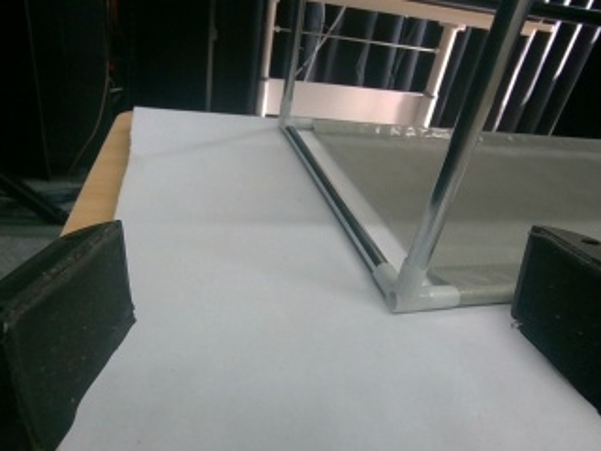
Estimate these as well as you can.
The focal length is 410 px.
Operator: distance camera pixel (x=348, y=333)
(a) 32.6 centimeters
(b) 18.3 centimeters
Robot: (b) 18.3 centimeters
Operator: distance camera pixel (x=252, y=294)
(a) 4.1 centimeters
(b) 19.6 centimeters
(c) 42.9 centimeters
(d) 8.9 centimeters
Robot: (b) 19.6 centimeters
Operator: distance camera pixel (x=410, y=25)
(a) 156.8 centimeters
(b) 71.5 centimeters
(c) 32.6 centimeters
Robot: (a) 156.8 centimeters
